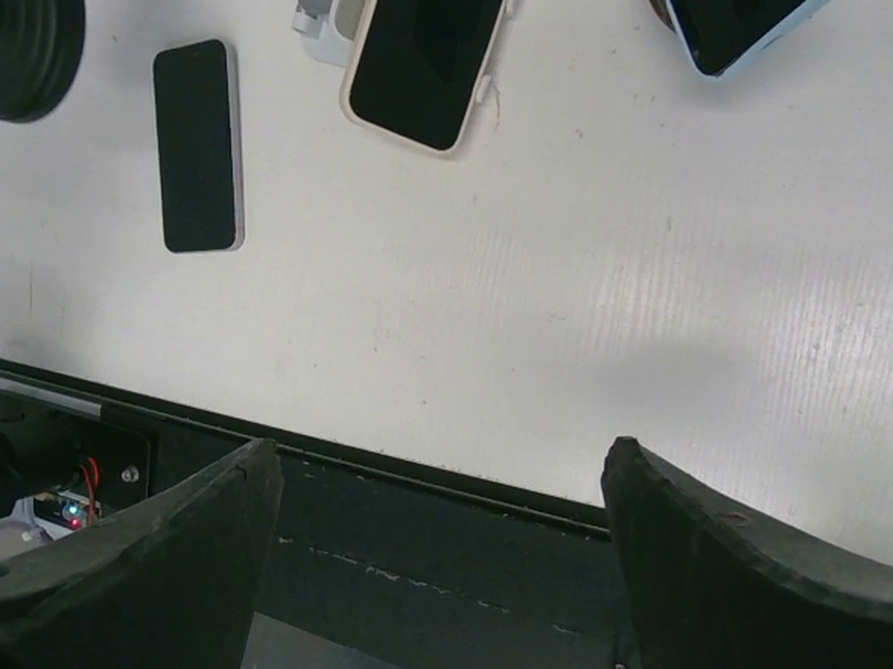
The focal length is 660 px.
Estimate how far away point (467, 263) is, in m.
0.410
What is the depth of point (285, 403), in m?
0.472
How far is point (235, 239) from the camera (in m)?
0.467
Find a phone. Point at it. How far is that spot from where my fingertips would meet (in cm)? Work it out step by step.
Where the fingertips would meet: at (444, 449), depth ≈ 14.9 cm
Phone: at (195, 69), depth ≈ 46.5 cm
Ahead = object depth - fingertip depth = 46.5 - 14.9 = 31.6 cm
Right of the fingertips ≈ -18.0 cm
Down from the fingertips ≈ -23.3 cm
Total distance = sqrt(ahead^2 + right^2 + down^2) = sqrt(31.6^2 + (-18.0)^2 + (-23.3)^2) = 43.2 cm
